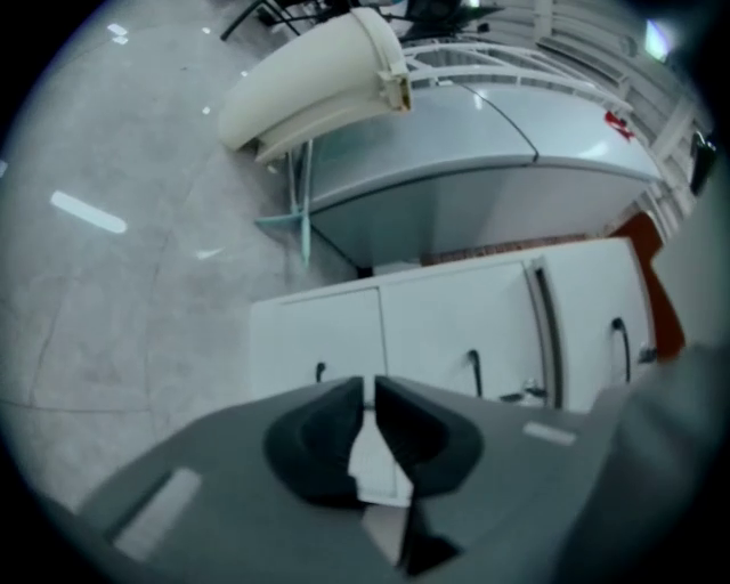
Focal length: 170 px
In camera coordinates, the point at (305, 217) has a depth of 15 in.
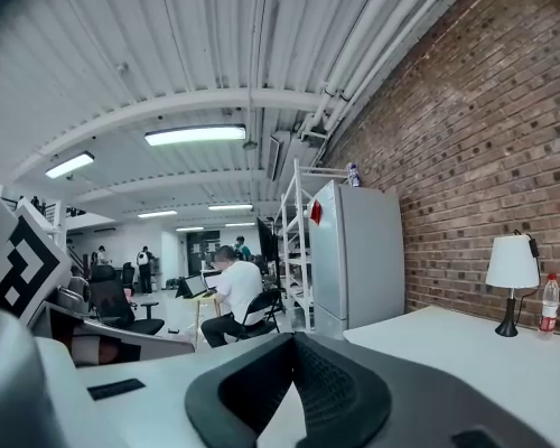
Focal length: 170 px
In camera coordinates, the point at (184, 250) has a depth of 172 in.
